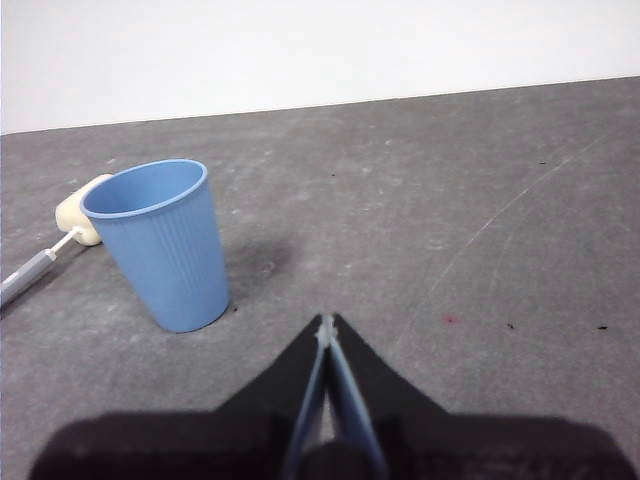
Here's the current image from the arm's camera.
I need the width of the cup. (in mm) About 66 mm.
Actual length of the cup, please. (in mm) About 116 mm.
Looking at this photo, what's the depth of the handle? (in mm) About 404 mm.
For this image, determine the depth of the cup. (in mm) About 243 mm.
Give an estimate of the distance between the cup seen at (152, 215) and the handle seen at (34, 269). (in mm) About 236 mm.
